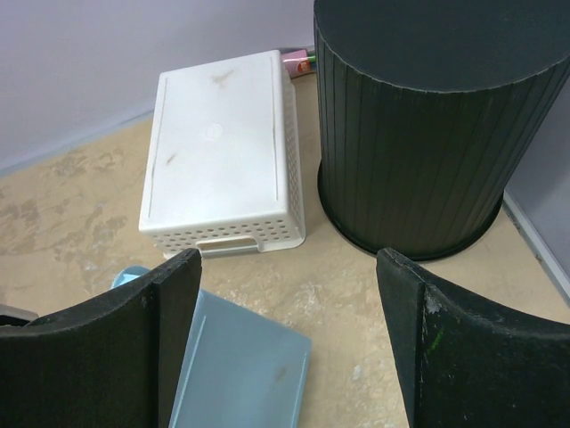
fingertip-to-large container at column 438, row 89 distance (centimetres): 13.9
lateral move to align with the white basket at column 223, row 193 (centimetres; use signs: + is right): -8.1
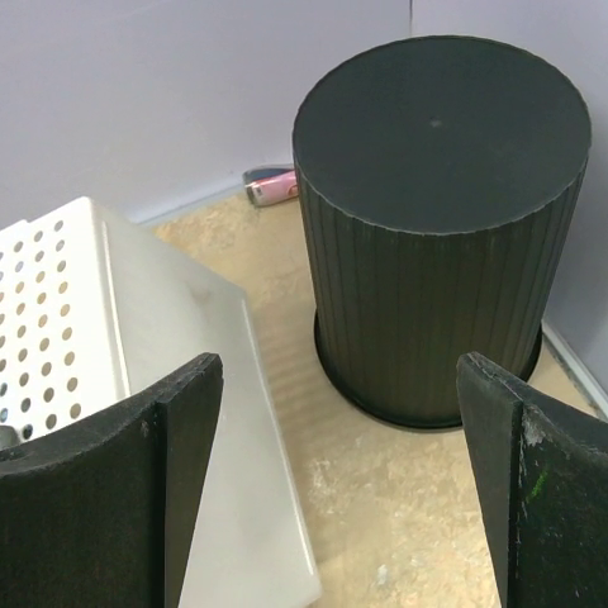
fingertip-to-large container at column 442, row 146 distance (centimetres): 20.0
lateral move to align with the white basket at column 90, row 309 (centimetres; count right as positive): -13.8
